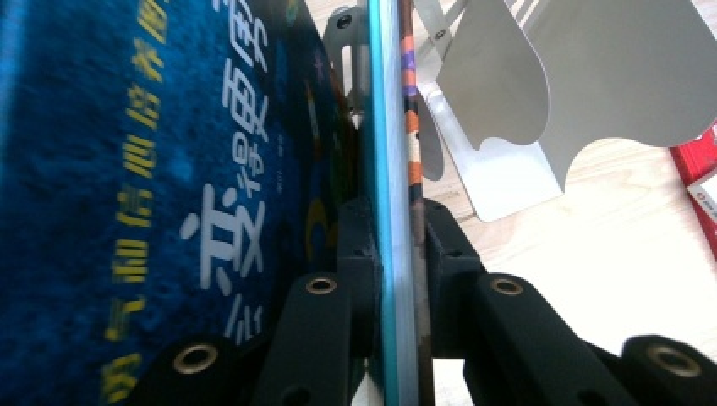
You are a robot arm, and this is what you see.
What's the as-the-crow-flies distance from the spot at pixel (518, 200) to the spot at pixel (530, 26)? In millimeters, please. Leave out the unit.

147

Quick one: the white metal book rack at (541, 83) nearer the lens than the spot at pixel (636, 278)? Return a boolean.

true

I'd like the distance from the camera to the spot at pixel (656, 252). In millimeters, please. Leave out the unit.

331

How far is it from the white metal book rack at (541, 83) over to the spot at pixel (656, 252)? In millimeters, please. Leave out the unit.

238

